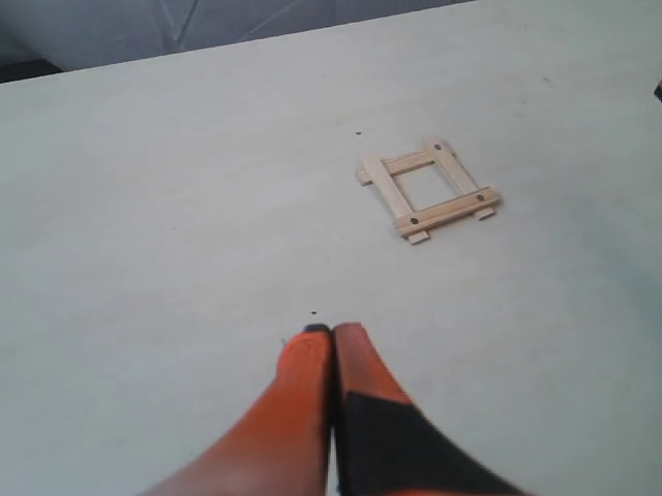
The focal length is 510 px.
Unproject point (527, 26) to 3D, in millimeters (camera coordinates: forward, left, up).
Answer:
(717, -275, 277)

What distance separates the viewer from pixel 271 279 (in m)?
0.456

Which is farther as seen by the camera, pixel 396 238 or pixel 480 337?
pixel 396 238

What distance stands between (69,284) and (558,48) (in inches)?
25.67

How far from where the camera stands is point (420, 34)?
2.279 ft

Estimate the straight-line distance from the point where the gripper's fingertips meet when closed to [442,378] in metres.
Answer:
0.318

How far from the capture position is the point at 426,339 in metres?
0.430

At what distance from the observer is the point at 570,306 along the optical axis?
1.498 ft

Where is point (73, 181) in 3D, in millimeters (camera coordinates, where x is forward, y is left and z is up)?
(511, 254, 43)

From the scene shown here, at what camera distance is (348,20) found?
33.35 inches

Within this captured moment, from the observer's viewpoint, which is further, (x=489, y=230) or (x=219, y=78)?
(x=219, y=78)

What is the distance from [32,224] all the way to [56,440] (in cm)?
20.5

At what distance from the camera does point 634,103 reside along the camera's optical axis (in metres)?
0.627

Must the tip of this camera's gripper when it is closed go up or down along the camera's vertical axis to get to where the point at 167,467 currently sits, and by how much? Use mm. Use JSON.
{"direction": "down", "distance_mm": 139}

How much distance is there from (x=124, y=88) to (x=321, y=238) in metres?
0.309

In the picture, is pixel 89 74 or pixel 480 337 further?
pixel 89 74

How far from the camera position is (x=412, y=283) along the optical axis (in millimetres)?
460

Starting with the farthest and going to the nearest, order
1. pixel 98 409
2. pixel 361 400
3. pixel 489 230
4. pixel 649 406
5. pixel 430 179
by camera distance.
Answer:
pixel 430 179 → pixel 489 230 → pixel 649 406 → pixel 98 409 → pixel 361 400

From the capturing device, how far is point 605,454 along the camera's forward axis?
386 mm

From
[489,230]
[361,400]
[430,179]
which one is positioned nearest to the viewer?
[361,400]

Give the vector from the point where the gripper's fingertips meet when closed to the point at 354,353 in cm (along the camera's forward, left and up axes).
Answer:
(-2.0, -0.3, 0.7)

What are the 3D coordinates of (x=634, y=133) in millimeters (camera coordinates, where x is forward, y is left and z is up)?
(594, -352, 105)

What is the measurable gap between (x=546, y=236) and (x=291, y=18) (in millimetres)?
536

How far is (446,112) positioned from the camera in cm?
60.1

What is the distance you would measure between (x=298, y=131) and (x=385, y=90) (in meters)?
0.129

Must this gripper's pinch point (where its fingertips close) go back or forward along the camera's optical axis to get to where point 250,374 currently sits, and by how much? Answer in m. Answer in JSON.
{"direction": "forward", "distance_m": 0.285}

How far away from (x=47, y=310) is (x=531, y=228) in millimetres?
445
